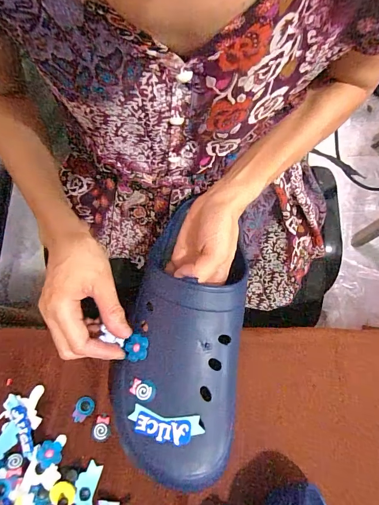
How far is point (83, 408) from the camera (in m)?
0.35
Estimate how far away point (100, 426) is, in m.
0.34
